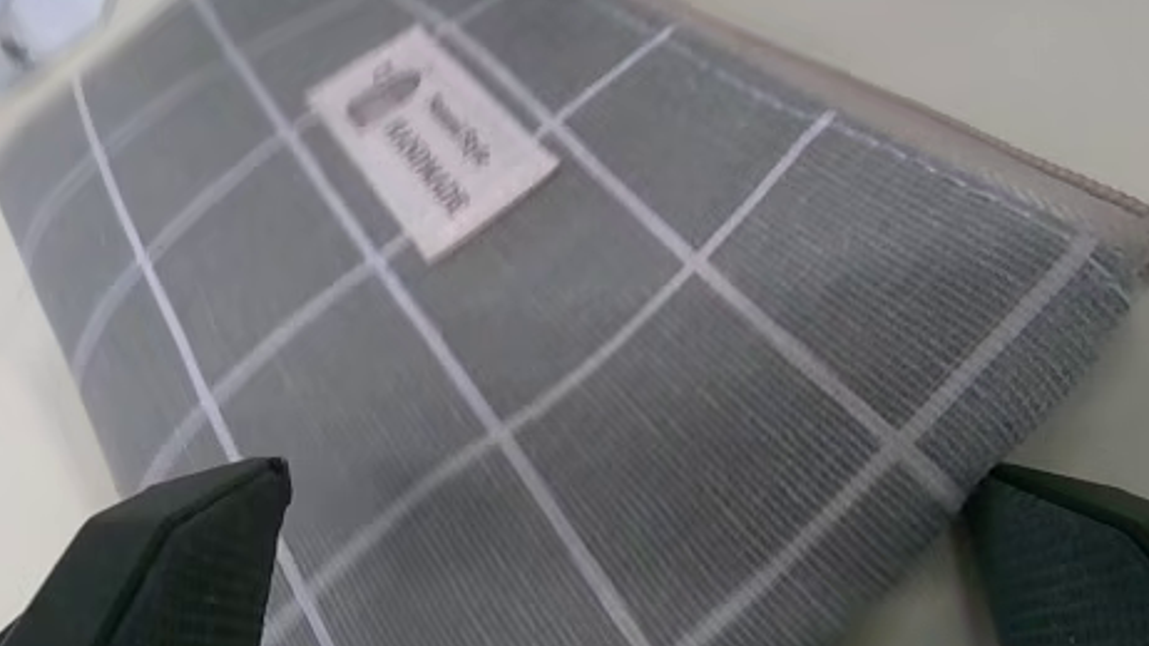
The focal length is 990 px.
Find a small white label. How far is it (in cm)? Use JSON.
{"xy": [446, 157], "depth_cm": 14.7}
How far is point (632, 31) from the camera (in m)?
0.14
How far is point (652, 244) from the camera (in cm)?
11.9
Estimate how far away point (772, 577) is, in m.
0.10
